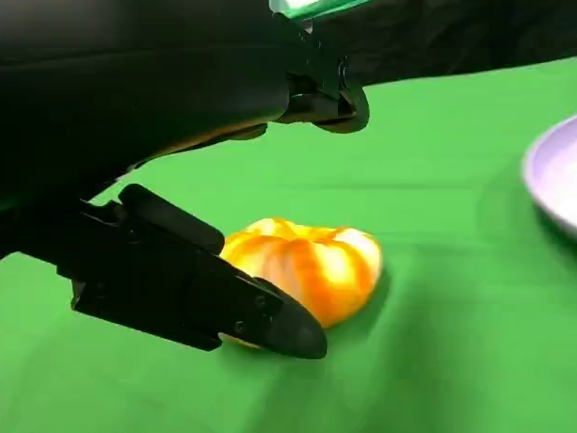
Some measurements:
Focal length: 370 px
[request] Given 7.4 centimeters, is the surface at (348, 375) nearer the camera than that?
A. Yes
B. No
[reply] B
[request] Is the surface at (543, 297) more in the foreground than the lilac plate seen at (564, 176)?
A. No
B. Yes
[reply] B
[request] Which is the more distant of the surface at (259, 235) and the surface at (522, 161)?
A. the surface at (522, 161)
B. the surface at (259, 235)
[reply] A
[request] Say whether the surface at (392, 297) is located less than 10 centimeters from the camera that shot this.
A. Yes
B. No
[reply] B
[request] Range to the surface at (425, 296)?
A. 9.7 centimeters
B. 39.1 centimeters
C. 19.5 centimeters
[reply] C
